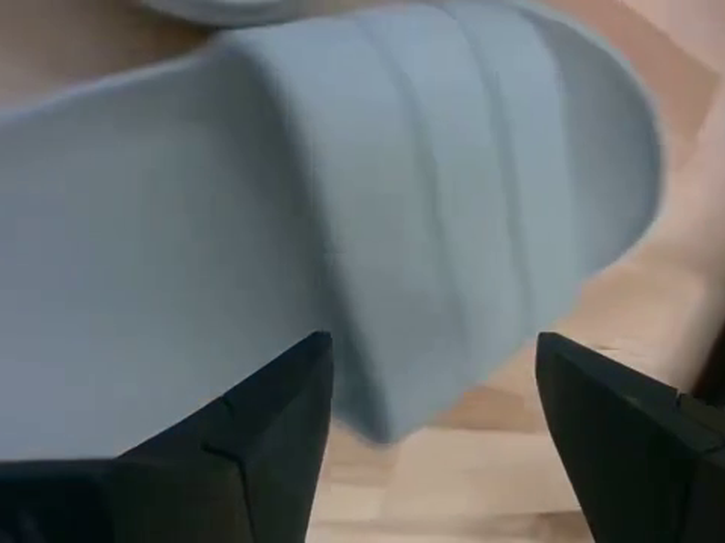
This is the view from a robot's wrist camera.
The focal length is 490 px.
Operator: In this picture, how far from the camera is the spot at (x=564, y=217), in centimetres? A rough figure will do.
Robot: 17 centimetres
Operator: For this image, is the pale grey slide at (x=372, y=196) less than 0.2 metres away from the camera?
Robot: yep
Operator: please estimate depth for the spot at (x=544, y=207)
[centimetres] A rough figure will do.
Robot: 16 centimetres
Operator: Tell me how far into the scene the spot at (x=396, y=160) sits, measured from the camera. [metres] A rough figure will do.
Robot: 0.13 metres
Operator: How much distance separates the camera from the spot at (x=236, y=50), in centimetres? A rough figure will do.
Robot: 12 centimetres
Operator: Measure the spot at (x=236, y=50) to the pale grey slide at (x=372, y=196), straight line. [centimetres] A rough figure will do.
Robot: 5 centimetres
